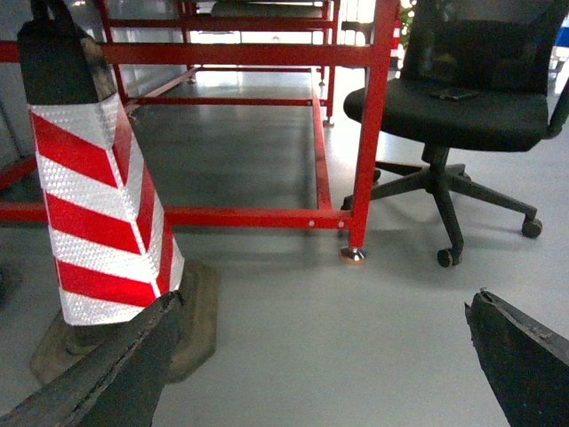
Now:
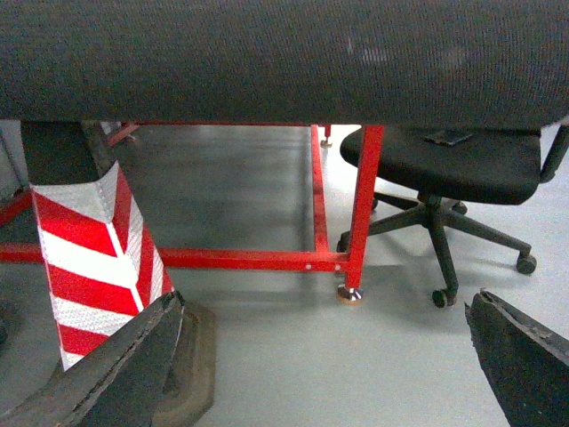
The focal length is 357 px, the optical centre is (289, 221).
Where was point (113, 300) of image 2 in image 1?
[113, 234]
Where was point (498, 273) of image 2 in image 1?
[503, 237]
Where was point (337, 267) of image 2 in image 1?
[340, 224]
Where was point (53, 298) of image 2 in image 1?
[52, 231]
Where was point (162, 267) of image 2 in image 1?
[163, 216]
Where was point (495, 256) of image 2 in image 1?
[501, 221]
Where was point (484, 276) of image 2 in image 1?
[489, 239]
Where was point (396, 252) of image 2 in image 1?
[399, 217]
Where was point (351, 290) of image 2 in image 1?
[355, 250]
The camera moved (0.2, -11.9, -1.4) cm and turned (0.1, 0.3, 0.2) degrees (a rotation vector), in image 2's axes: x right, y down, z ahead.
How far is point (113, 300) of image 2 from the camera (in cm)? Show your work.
Same point in image 1: (113, 234)
Lens distortion: small
Corrected for the turn = (113, 234) rotated by (-0.1, -0.3, -0.2) degrees = (111, 235)
Parallax in y = 235 − 300 = -65 px
Pixels from centre = 235 − 221 = 14 px
Depth = (focal length × move down − pixels from centre × move ahead) / parallax = (357 × (-11.9) − 14 × (-1.4)) / (-65) = (-4248.3 − (-19.6)) / (-65) = -4228.7 / (-65) = 65.1 cm
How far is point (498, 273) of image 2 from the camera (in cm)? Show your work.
Same point in image 1: (503, 237)
Lens distortion: small
Corrected for the turn = (503, 237) rotated by (-0.1, -0.3, -0.2) degrees = (501, 237)
Parallax in y = 237 − 273 = -36 px
Pixels from centre = 237 − 221 = 16 px
Depth = (focal length × move down − pixels from centre × move ahead) / parallax = (357 × (-11.9) − 16 × (-1.4)) / (-36) = (-4248.3 − (-22.4)) / (-36) = -4225.9 / (-36) = 117.4 cm
